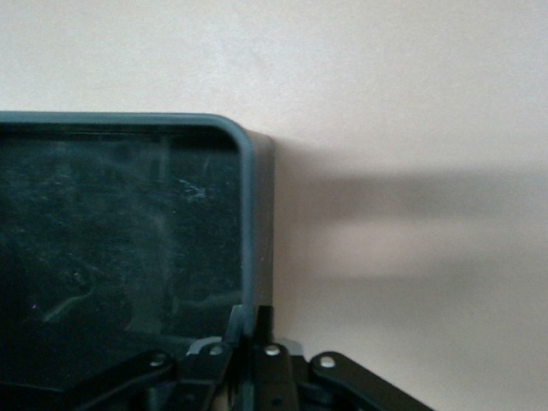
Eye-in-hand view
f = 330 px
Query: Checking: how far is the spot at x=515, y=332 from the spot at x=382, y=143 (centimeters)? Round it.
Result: 15 cm
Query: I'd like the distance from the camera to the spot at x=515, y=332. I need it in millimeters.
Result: 213 mm
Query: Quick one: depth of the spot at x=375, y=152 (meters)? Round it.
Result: 0.20 m
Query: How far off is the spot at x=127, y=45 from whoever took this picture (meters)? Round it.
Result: 0.21 m
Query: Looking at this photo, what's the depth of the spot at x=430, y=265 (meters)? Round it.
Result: 0.21 m
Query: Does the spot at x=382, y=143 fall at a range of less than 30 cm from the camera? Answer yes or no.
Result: Yes
